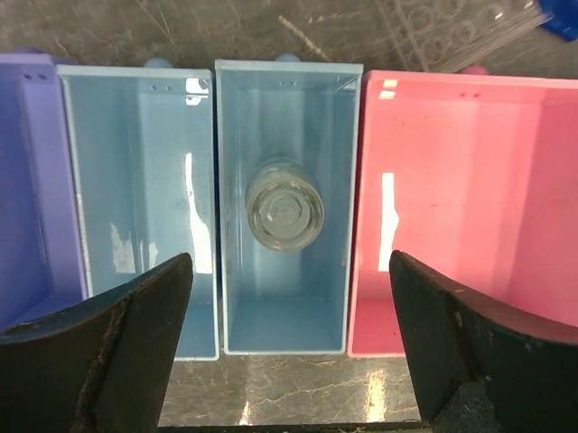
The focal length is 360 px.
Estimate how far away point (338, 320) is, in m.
0.226
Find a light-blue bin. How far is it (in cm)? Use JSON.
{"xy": [285, 310], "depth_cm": 26.3}
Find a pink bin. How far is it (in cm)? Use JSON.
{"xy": [470, 208], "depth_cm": 27.1}
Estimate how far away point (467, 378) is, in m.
0.083
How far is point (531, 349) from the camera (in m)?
0.060
